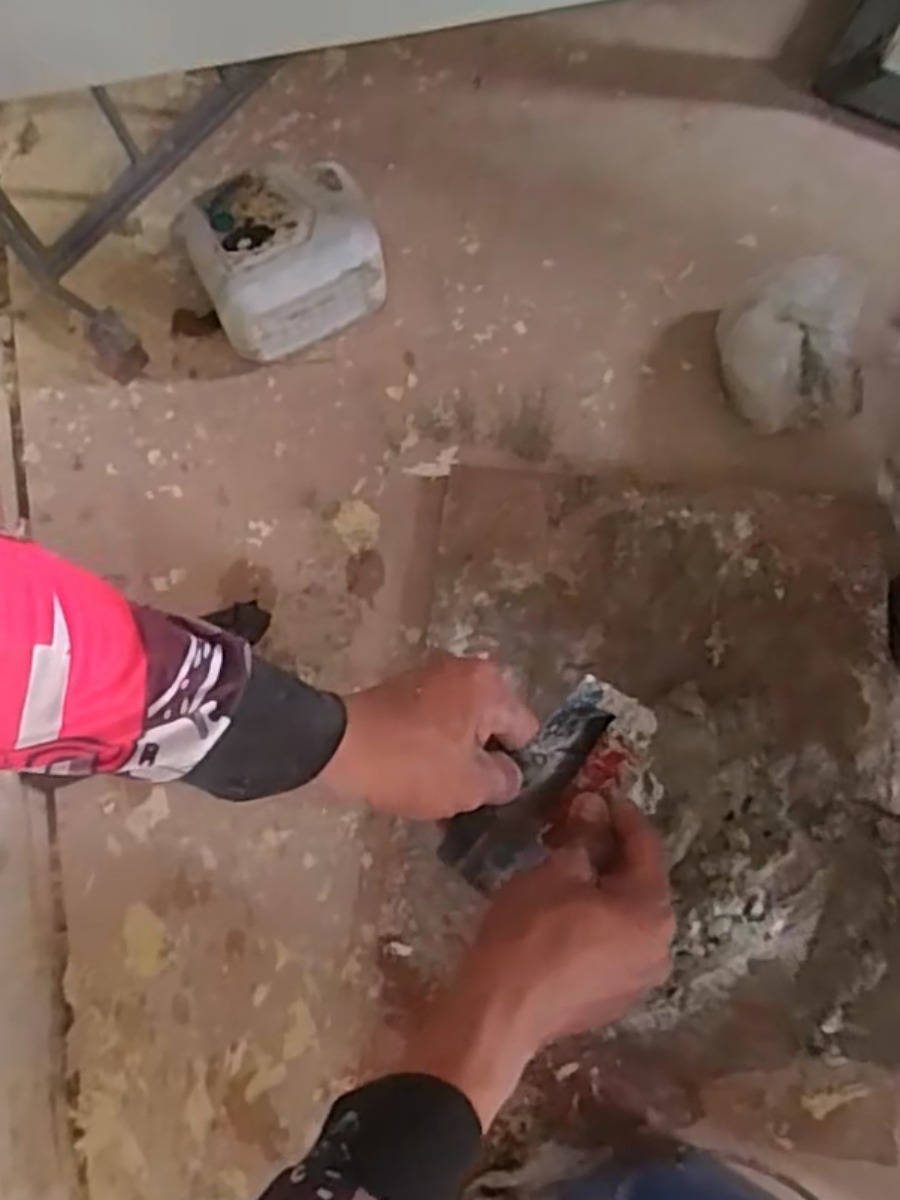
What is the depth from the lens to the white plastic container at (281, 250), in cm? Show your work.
Edges: (247, 170), (328, 337)
Actual size across the line of sight ≈ 16.7 cm
Apparent size = sqrt((328 - 247)^2 + (337 - 170)^2) = 186 px
Focal length ≈ 860 px
Depth = focal length * actual size / apparent size = 860 * 16.7 / 186 = 77.2 cm
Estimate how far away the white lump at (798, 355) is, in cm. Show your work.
Edges: (791, 261), (791, 428)
Actual size across the line of sight ≈ 14.4 cm
Apparent size = 428 - 261 = 167 px
Depth = focal length * actual size / apparent size = 860 * 14.4 / 167 = 74.2 cm
